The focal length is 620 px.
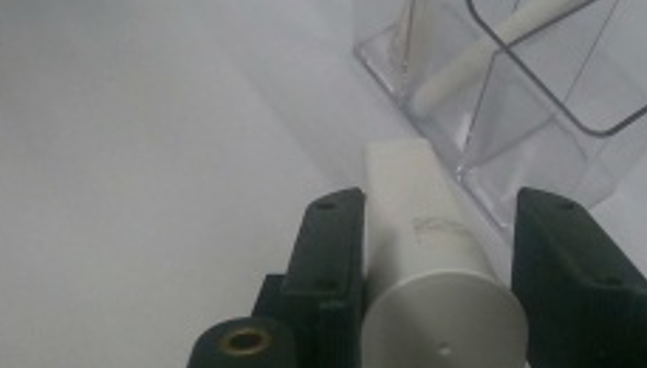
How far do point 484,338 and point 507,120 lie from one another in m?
0.12

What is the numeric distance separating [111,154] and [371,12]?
123mm

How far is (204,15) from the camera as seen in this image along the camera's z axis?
30.4cm

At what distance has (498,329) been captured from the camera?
0.285 ft

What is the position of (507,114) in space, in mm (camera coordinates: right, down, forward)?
(60, -22, 195)

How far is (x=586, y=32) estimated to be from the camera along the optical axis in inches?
8.39

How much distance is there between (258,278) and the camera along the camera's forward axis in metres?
0.24

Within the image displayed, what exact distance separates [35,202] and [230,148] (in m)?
0.08

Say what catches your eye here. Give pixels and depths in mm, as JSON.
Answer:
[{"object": "holder", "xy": [566, 43], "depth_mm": 215}, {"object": "marker", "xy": [433, 287], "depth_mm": 87}]

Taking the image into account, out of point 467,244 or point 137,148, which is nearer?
point 467,244

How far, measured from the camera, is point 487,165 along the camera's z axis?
0.23 metres

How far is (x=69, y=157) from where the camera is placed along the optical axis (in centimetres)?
26.6

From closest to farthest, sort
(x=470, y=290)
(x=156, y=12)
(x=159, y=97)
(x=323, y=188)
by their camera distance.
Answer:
(x=470, y=290) < (x=323, y=188) < (x=159, y=97) < (x=156, y=12)

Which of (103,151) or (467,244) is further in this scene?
(103,151)

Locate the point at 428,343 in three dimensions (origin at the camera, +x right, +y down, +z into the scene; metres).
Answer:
(0.015, 0.023, 0.088)

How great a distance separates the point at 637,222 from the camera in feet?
0.81

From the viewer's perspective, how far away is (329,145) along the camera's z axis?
10.56 inches

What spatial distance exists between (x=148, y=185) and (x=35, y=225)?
1.78 inches
